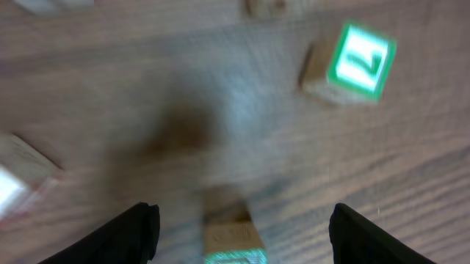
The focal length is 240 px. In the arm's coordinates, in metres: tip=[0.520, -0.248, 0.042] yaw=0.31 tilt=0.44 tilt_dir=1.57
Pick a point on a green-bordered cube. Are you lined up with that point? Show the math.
Green-bordered cube: at (349, 63)
Spot straight below the gripper: (223, 187)
Offset right in the image ≈ 0.057 m
Offset up in the image ≈ 0.067 m
Image right, in the arm's axes = (cos(yaw), sin(yaw)) = (cos(0.31), sin(0.31)) = (0.952, 0.305)
Image up, in the arm's axes = (-sin(yaw), cos(yaw)) = (-0.305, 0.952)
Move = offset right × image right + offset up × image up = 0.057 × (0.952, 0.305) + 0.067 × (-0.305, 0.952) = (0.034, 0.081) m
Goal = tip + move = (0.520, -0.248) + (0.034, 0.081) = (0.554, -0.167) m
Distance to move = √(0.034² + 0.081²) = 0.088 m
Lined up (within 0.02 m)? 0.088 ≥ 0.02, so no
